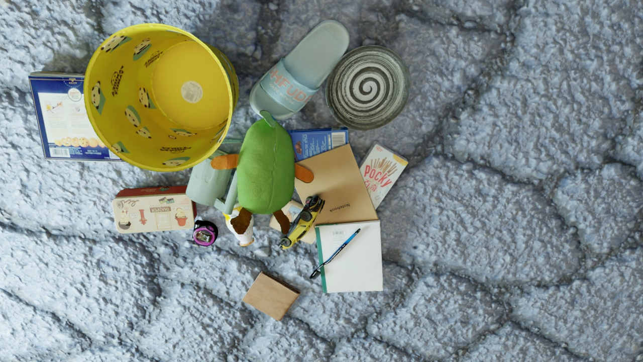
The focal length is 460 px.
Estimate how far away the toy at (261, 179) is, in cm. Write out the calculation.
Edge pixels: (237, 233), (303, 167)
Actual size: about 19.0 cm
Size in the image = sqrt((303 - 237)^2 + (233 - 167)^2) = 93 px
Distance = focal length * actual size / size in the image = 460 * 19.0 / 93 = 94.0 cm
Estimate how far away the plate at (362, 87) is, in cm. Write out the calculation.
Edge pixels: (367, 45), (367, 130)
Actual size: about 17.4 cm
Size in the image = 130 - 45 = 85 px
Distance = focal length * actual size / size in the image = 460 * 17.4 / 85 = 94.2 cm
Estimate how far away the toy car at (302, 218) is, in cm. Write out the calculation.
Edge pixels: (319, 196), (284, 249)
Actual size: about 14.0 cm
Size in the image = sqrt((319 - 284)^2 + (249 - 196)^2) = 64 px
Distance = focal length * actual size / size in the image = 460 * 14.0 / 64 = 100.6 cm
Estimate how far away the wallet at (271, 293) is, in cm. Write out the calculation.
Edge pixels: (251, 284), (290, 306)
Actual size: about 11.1 cm
Size in the image = sqrt((290 - 251)^2 + (306 - 284)^2) = 45 px
Distance = focal length * actual size / size in the image = 460 * 11.1 / 45 = 113.5 cm
